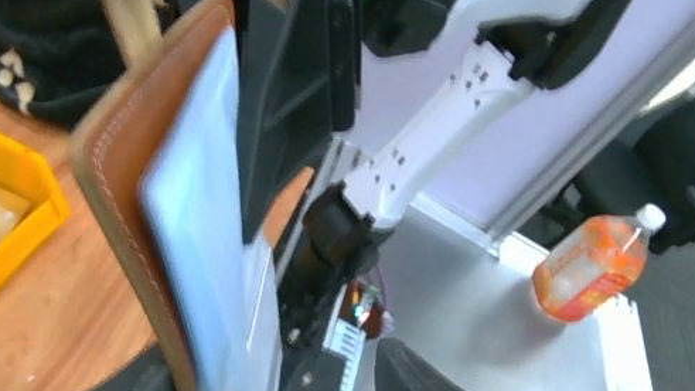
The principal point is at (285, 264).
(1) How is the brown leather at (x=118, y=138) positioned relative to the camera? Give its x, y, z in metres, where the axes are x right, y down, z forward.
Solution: (-0.026, -0.020, 0.096)
